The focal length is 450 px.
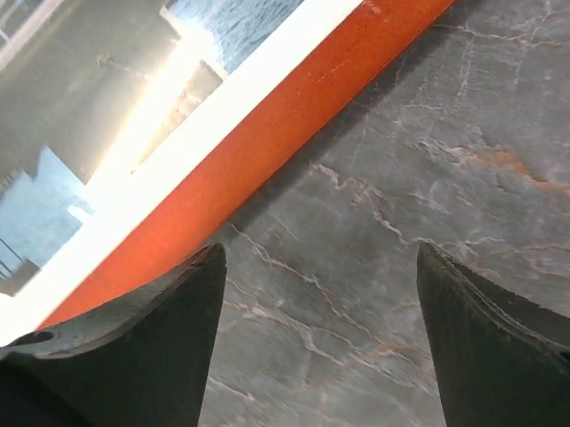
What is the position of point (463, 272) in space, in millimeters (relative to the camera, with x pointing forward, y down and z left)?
(110, 15, -45)

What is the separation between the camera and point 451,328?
0.349ft

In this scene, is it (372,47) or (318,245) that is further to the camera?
(318,245)

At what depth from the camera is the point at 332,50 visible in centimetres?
14.9

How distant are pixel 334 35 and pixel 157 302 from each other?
102 millimetres

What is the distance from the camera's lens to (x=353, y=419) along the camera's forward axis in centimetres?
19.0

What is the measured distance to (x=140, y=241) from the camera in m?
0.172

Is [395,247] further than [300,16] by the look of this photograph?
Yes

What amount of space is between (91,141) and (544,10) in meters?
0.174

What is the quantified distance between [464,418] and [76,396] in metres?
0.079

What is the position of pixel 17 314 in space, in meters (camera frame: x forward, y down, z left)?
(0.187, 0.040, 0.105)

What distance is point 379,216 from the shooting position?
0.173 meters

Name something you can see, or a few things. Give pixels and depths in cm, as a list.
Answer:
- rail (301, 106): 15.7 cm

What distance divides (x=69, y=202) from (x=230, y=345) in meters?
0.085

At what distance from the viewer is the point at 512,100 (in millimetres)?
159

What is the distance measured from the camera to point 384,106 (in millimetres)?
165

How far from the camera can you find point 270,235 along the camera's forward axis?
0.589ft

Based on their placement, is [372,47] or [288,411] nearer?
[372,47]
